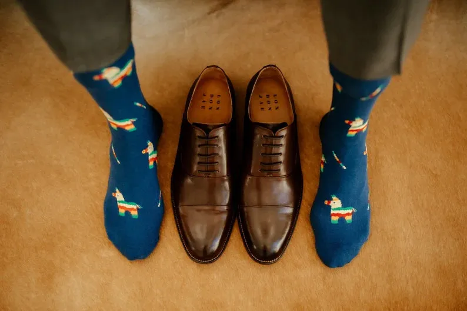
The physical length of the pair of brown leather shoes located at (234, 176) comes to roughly 11.2 in.
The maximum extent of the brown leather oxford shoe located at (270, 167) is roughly 11.3 in.
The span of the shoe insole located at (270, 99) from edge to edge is 2.3 in.
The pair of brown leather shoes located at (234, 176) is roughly 7.2 in across.
